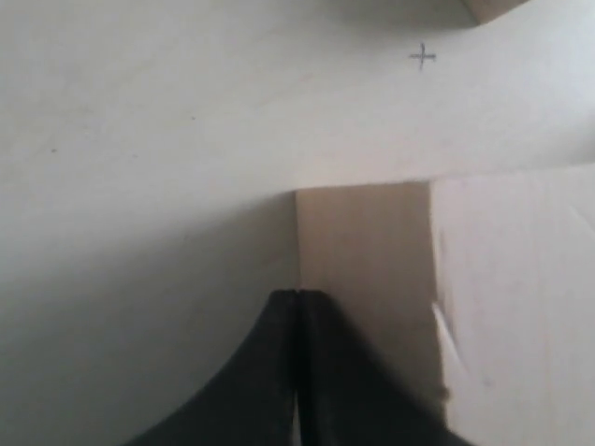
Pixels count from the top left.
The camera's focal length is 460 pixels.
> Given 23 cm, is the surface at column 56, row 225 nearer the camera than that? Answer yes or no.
yes
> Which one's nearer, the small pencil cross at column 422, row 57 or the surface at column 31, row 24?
surface at column 31, row 24
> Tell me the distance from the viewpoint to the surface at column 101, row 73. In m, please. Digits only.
0.127
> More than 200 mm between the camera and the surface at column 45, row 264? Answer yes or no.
no
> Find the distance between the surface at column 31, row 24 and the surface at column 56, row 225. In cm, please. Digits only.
5.4
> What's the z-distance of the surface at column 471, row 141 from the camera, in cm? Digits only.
15.9
